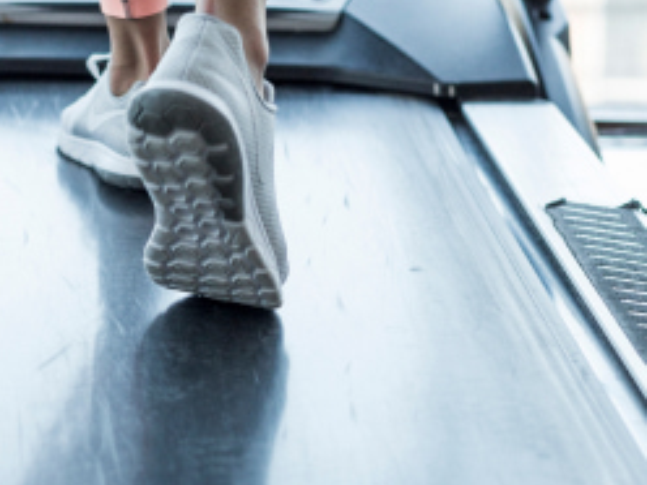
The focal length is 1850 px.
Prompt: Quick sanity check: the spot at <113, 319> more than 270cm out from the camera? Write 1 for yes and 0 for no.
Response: 0

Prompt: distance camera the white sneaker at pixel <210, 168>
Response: 137cm

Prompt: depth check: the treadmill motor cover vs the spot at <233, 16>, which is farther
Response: The treadmill motor cover

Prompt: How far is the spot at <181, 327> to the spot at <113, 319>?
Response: 6cm

